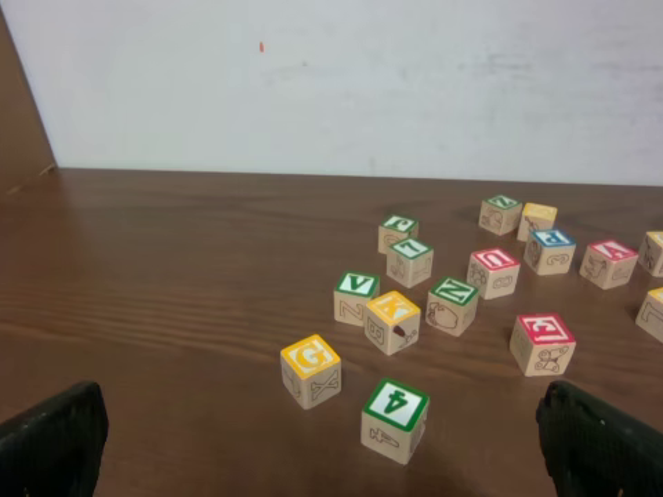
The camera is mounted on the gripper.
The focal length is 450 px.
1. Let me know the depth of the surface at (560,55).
About 51.5 cm.
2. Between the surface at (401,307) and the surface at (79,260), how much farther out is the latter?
About 12.2 cm.
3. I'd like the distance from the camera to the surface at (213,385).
About 30.8 cm.
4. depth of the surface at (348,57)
About 54.7 cm.
